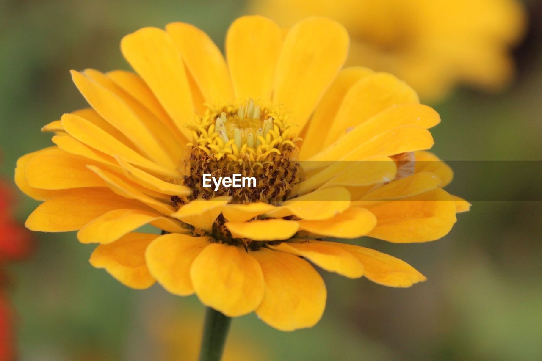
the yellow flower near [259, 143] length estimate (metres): 0.070
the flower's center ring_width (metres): 0.018
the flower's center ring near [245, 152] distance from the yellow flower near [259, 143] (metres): 0.004
